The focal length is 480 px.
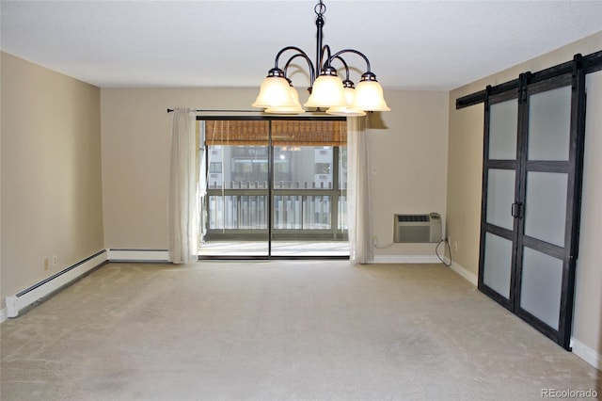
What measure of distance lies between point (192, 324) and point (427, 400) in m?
2.11

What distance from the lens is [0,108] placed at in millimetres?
4062

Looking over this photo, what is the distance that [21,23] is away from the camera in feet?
10.5

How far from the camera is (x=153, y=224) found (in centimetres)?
646

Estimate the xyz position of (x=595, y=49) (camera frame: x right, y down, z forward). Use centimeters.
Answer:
(208, -107, 337)

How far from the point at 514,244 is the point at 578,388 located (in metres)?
1.63

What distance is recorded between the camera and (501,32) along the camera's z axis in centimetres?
335

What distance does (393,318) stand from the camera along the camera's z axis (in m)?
4.27

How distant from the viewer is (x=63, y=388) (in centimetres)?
297

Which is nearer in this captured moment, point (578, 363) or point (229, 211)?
point (578, 363)

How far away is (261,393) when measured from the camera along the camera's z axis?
2.93 m

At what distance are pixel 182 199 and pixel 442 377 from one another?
4.18 metres

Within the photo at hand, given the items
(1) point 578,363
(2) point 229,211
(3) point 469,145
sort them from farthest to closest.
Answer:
(2) point 229,211 → (3) point 469,145 → (1) point 578,363

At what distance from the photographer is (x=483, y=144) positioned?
16.7ft

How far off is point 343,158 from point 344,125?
691 millimetres

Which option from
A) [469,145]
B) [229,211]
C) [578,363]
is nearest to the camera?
[578,363]

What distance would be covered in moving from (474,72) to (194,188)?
3.71 m

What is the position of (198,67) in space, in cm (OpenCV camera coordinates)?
(-102, -133, 478)

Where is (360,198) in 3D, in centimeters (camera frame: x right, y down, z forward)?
(79, -3, 633)

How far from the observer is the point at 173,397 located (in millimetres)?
2883

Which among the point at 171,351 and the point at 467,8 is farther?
the point at 171,351

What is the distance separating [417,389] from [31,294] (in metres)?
3.64

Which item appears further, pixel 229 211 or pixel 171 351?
pixel 229 211
